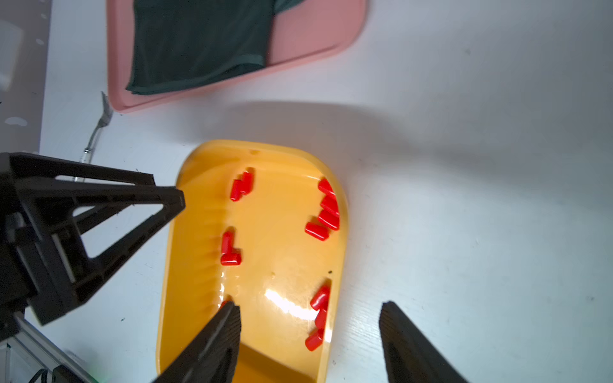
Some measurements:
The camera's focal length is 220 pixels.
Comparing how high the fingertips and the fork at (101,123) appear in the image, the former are lower.
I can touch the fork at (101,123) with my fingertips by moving 33 centimetres left, 2 centimetres up and 29 centimetres forward.
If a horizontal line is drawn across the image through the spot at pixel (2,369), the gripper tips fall above it.
